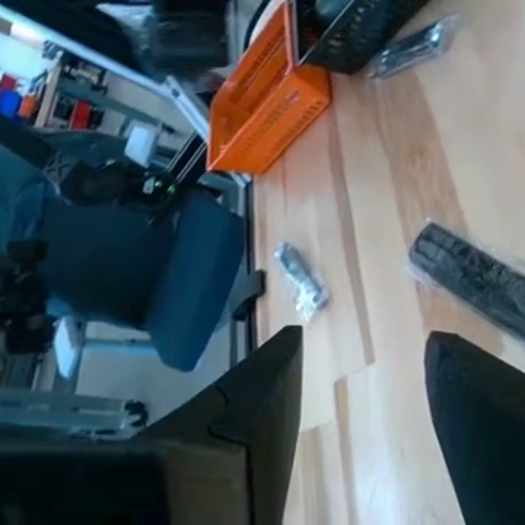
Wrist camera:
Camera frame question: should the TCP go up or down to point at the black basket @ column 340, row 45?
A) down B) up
B
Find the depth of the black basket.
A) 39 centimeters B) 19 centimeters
A
